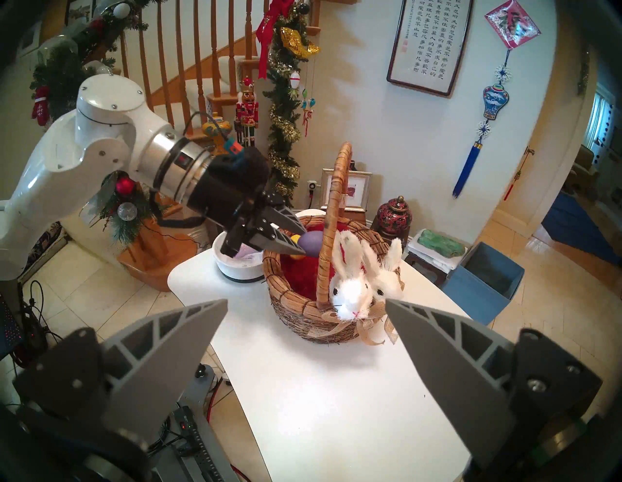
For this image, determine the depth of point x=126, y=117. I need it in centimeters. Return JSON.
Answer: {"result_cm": 21.5}
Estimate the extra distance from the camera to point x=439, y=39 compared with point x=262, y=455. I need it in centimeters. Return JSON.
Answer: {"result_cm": 71.9}
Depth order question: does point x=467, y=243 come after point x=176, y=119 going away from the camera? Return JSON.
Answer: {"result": true}
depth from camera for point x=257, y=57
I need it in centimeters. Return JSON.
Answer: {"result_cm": 117.8}
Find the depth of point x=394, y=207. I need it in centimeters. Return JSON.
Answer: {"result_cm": 140.8}
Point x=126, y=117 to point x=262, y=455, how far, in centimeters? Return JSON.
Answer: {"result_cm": 43.3}
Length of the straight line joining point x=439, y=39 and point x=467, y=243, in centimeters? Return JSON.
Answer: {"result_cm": 119.3}
